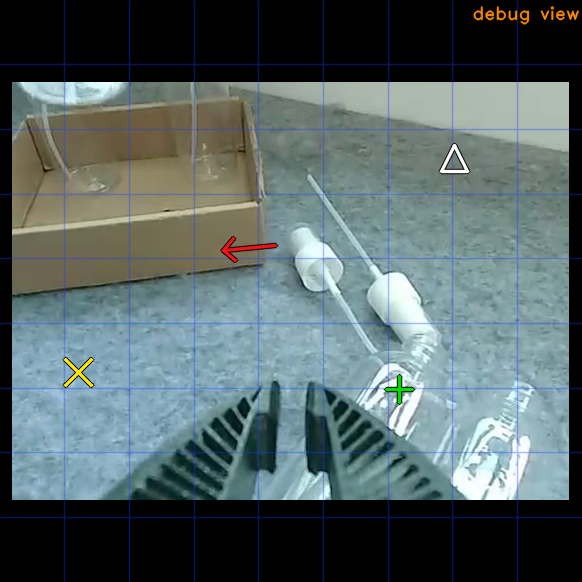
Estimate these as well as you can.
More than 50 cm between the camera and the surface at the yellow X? no
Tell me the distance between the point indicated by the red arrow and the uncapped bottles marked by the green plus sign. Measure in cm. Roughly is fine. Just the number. 14
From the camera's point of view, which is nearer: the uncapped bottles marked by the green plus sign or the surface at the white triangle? uncapped bottles marked by the green plus sign
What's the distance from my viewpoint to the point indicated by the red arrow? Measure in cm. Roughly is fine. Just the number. 31
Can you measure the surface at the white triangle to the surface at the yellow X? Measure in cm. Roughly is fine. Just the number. 29
